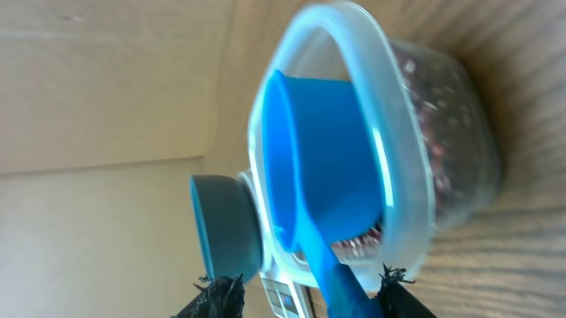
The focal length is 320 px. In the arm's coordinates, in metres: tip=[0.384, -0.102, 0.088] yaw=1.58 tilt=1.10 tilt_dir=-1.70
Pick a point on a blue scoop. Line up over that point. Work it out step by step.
Blue scoop: at (322, 175)
Spot straight below the gripper: (515, 226)
Offset right in the picture ≈ -0.035 m
Offset up in the picture ≈ 0.023 m
Picture right, in the arm's axes = (cos(yaw), sin(yaw)) = (cos(1.58), sin(1.58)) = (-0.009, 1.000)
Picture up, in the arm's axes = (-sin(yaw), cos(yaw)) = (-1.000, -0.009)
Move = offset right × picture right + offset up × picture up = -0.035 × (-0.009, 1.000) + 0.023 × (-1.000, -0.009) = (-0.023, -0.035) m
Goal = tip + move = (0.384, -0.102) + (-0.023, -0.035) = (0.361, -0.137) m
Distance to move = √((-0.023)² + (-0.035)²) = 0.042 m
Lined up before the move (within 0.02 m)? 0.042 ≥ 0.02, so no
